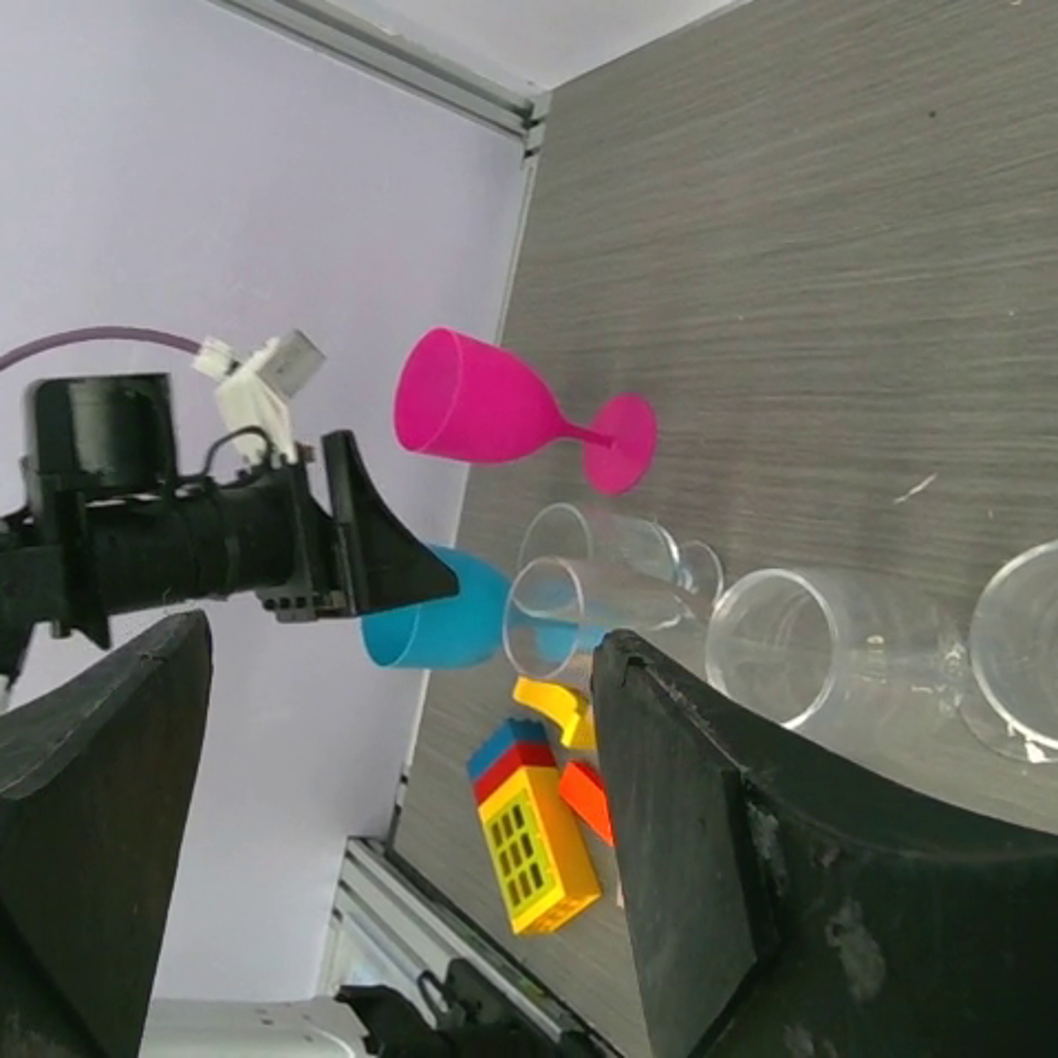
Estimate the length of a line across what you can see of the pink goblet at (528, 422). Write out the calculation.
Real size ≈ 18.5 cm
Edge pixels: (399, 379), (648, 462)
Size in the image = sqrt((648 - 399)^2 + (462 - 379)^2) = 262 px
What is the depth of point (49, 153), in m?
0.74
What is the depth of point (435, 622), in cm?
58.9
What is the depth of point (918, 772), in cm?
46.4
